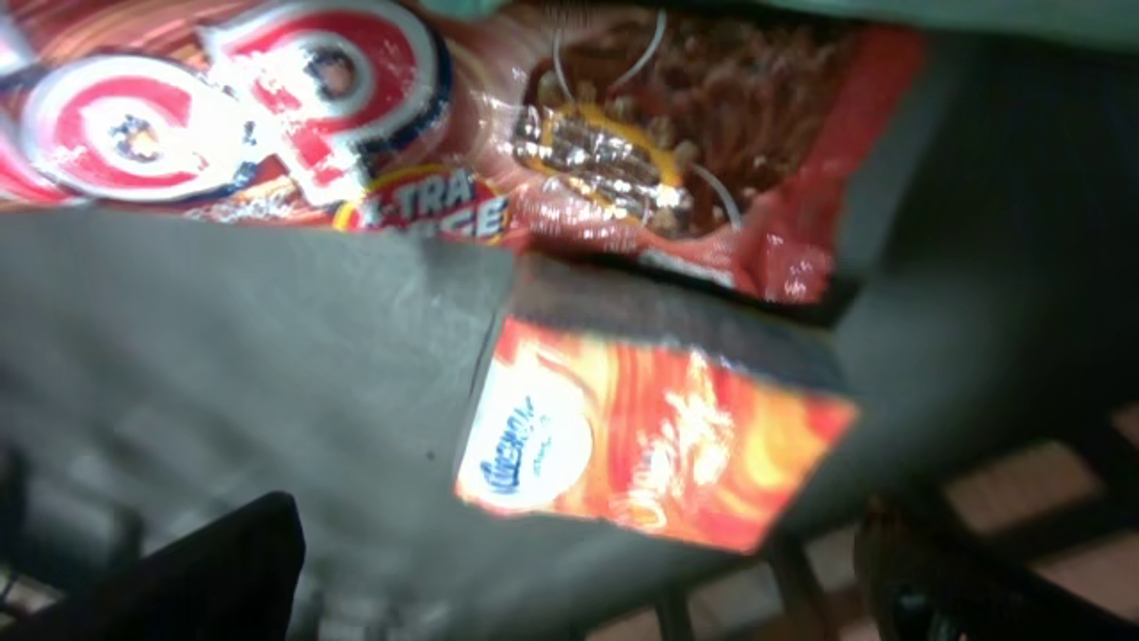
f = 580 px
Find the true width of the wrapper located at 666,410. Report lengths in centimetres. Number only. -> 6.8
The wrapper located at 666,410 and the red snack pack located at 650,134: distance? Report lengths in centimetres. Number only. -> 5.1
